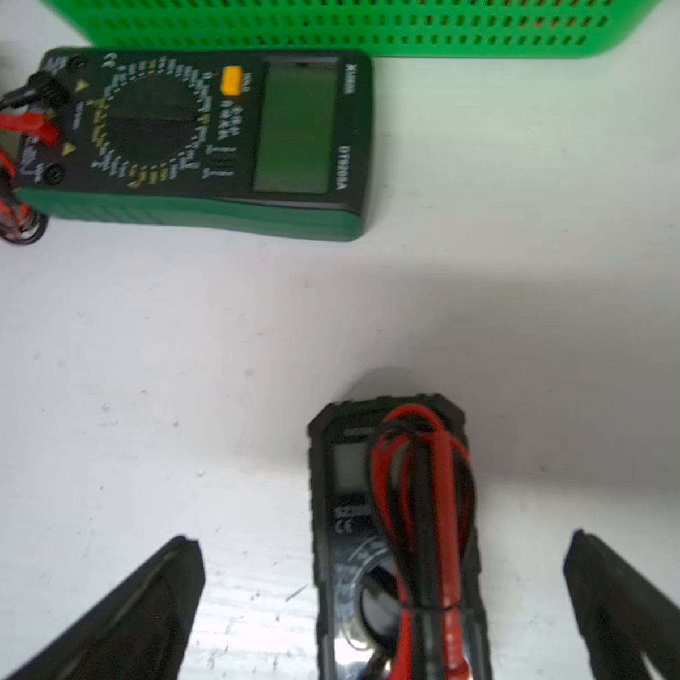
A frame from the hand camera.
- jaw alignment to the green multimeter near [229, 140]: 0.07m to the left, then 0.09m up
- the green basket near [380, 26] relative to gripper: 0.00m to the left, then 0.13m up, then 0.17m forward
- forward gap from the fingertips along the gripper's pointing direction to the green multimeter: 0.13m
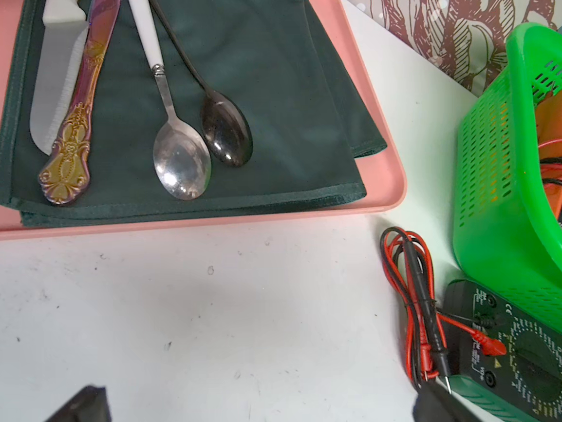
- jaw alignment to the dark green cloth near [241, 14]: 0.02m to the left, then 0.10m up
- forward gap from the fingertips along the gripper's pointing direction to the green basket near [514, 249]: 0.13m
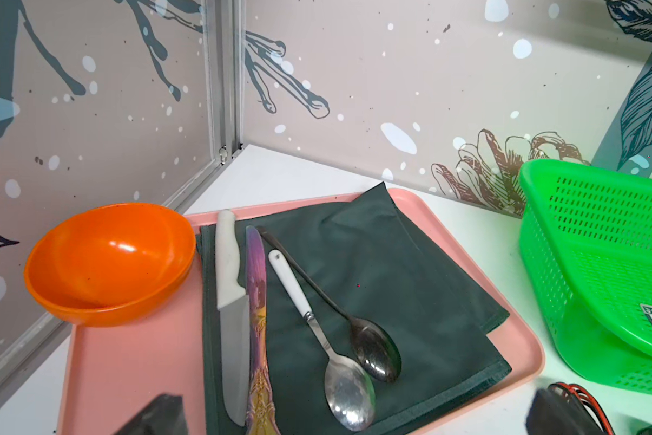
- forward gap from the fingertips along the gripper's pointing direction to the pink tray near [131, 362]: 0.13m
